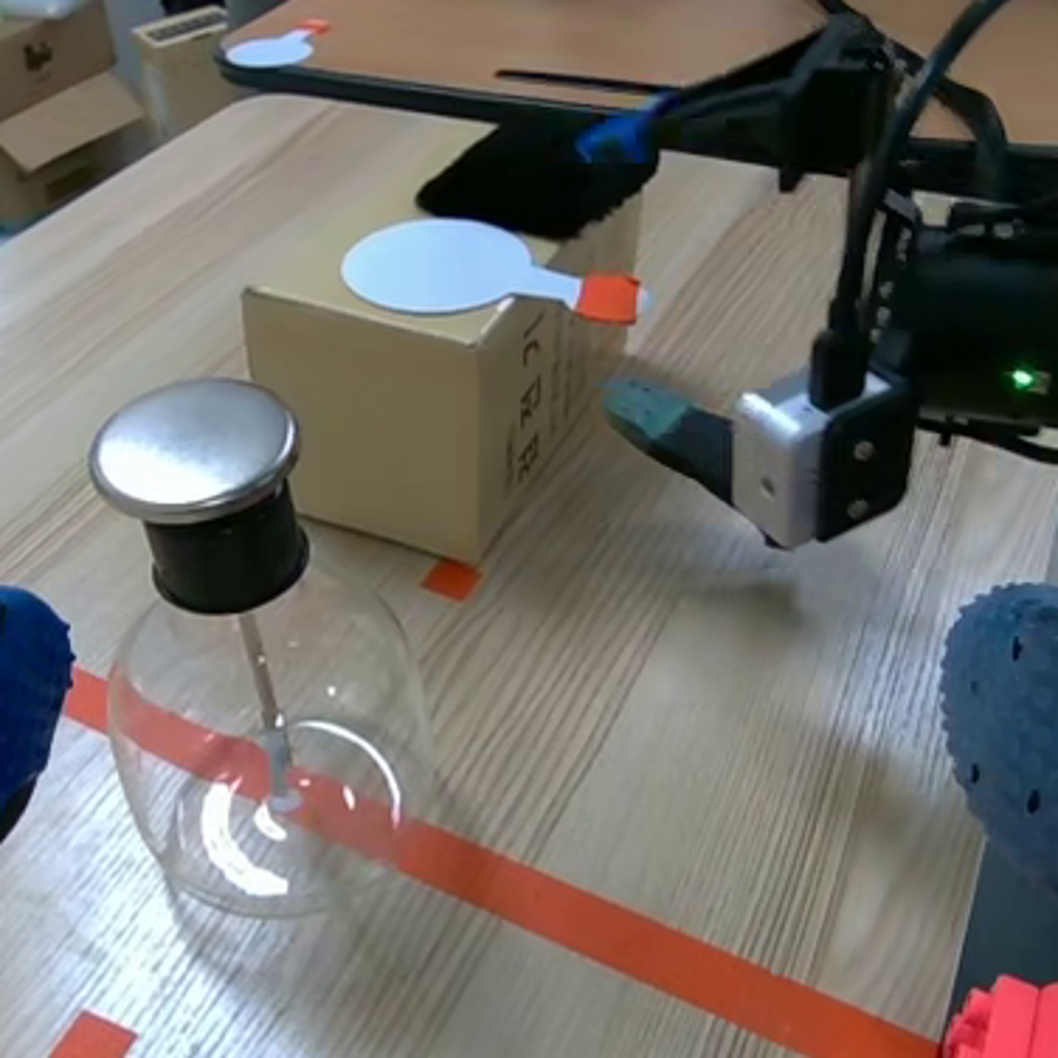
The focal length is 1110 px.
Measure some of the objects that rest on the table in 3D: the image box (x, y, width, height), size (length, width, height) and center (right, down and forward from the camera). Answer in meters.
clear glass bottle: [90, 380, 343, 534], [0.080, 0.063, 0.152], [-0.072, 0.045, 0.292] m

